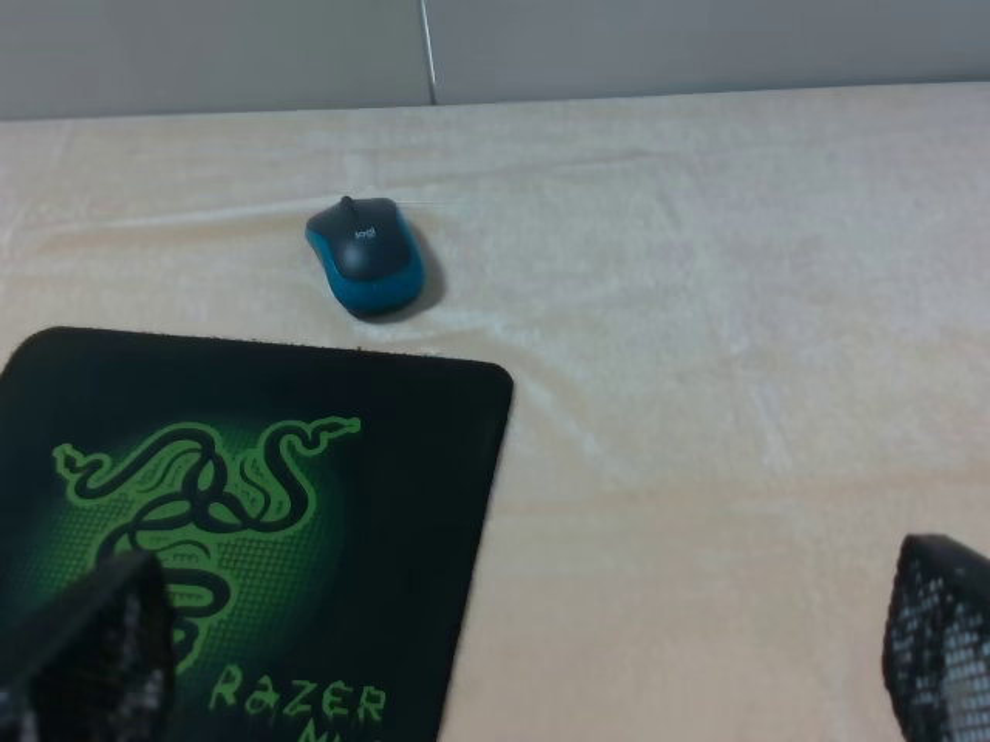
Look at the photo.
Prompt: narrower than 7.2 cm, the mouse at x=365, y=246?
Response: yep

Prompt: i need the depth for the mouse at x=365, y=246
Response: 50.9 cm

